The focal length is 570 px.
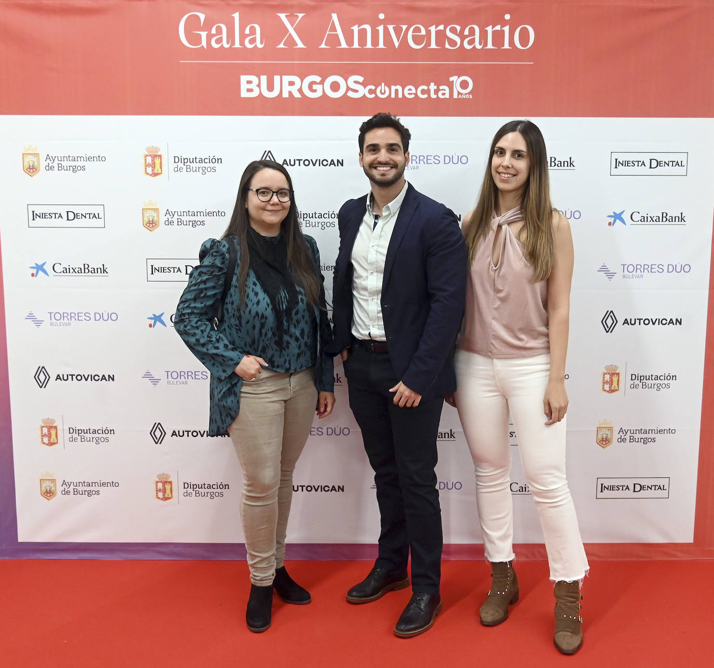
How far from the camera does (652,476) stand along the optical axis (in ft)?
8.69

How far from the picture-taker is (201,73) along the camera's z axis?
8.04 feet

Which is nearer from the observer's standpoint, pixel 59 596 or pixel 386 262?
pixel 386 262

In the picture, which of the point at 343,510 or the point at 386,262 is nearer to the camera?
the point at 386,262

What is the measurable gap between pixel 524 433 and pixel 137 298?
176 centimetres

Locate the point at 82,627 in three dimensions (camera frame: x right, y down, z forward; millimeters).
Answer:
(-1057, 1133, 2184)

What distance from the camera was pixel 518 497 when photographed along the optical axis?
2662 millimetres

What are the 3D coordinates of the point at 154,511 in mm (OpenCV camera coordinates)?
(-961, 842, 2680)

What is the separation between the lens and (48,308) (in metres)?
2.58

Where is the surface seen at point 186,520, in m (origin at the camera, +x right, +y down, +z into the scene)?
(-0.81, 0.89, 2.69)

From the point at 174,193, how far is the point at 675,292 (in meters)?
2.29

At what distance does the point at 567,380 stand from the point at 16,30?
9.40 ft

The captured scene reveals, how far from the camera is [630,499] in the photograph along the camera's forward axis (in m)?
2.66

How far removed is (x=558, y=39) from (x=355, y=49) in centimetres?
87

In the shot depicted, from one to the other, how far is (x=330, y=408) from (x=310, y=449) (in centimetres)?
44

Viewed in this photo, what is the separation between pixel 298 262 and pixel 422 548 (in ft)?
3.84

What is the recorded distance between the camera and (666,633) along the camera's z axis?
2137 millimetres

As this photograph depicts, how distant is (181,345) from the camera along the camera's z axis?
2592 millimetres

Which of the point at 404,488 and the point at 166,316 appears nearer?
the point at 404,488

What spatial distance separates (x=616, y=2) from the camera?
2.41 metres

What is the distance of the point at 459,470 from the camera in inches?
104
